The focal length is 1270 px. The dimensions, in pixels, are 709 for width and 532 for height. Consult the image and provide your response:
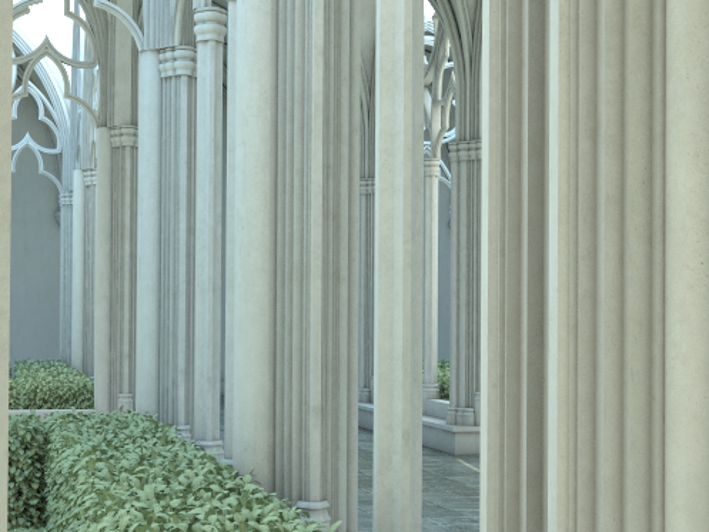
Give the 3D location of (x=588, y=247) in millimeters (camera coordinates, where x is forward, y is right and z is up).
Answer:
(2883, 524, 41)

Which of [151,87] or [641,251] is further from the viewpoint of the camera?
[151,87]

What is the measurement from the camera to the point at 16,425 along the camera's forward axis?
9.68m

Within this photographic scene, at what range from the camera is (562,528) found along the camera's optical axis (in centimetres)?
287

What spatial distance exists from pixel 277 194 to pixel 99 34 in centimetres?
980

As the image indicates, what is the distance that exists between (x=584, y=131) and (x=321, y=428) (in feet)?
12.2

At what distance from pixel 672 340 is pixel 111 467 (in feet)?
14.2

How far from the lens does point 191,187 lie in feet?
35.9

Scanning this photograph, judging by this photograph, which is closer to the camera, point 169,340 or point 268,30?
point 268,30

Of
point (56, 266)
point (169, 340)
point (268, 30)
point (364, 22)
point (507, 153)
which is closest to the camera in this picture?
point (507, 153)

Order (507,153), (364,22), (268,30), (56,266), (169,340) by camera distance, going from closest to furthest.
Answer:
(507,153), (268,30), (169,340), (364,22), (56,266)

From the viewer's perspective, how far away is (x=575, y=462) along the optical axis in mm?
2869

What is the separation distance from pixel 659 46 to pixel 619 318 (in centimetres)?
60

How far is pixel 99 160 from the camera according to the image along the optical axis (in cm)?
1547

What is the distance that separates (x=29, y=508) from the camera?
9.74m

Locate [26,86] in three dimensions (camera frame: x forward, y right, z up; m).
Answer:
(15.36, -4.02, 2.20)

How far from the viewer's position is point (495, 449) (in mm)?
3270

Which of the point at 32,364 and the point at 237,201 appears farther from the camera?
the point at 32,364

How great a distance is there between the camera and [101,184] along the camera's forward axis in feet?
50.6

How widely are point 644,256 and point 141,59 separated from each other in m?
8.79

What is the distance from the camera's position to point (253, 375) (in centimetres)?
650

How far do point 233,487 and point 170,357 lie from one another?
16.2 feet

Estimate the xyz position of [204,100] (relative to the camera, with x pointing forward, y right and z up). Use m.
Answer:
(9.55, -1.13, 1.25)
